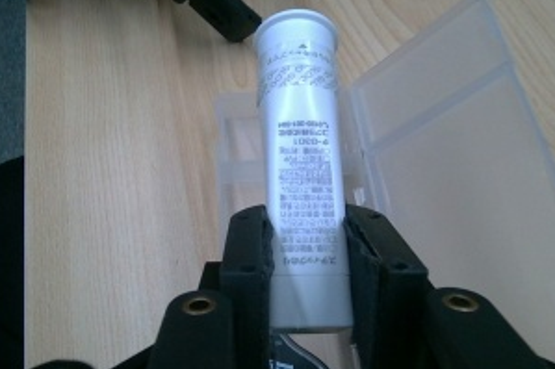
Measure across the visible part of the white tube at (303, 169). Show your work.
True span ≈ 1.9 cm
Edge pixels: (265, 172), (339, 168)
Span in pixels = √((339 − 265)² + (172 − 168)²) = 74 px
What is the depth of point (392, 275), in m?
0.07
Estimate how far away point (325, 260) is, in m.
0.09
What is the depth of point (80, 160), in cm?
21.6
